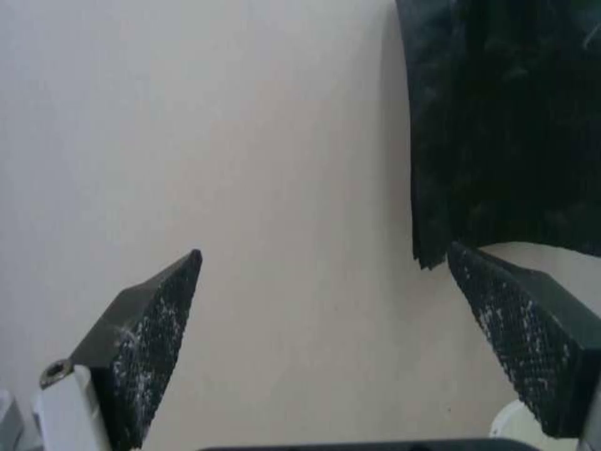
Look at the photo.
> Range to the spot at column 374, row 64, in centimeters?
approximately 42.6 centimeters
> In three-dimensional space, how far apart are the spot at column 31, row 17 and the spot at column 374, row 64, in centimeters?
approximately 46.4 centimeters
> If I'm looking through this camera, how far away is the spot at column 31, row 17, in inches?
approximately 15.8 inches
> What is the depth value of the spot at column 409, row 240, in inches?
approximately 19.4 inches
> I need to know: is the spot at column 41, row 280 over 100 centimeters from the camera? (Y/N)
N
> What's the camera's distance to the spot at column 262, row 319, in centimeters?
approximately 48.8 centimeters
